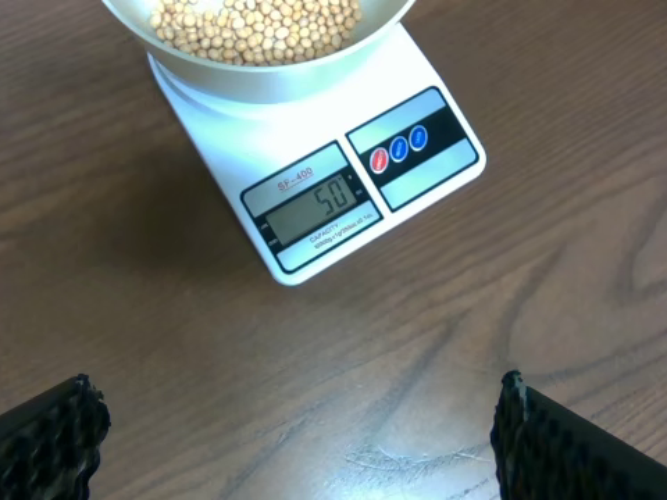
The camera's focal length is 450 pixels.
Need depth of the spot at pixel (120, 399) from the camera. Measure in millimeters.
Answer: Approximately 250 millimeters.
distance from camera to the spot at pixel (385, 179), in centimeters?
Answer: That's 27.7 centimeters.
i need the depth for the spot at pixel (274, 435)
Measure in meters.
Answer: Around 0.257 meters.
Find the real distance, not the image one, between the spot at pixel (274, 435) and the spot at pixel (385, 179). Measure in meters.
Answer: roughly 0.164 meters
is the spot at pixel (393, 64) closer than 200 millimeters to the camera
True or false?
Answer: False.
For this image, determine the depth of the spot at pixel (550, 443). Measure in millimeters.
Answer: Approximately 86 millimeters.
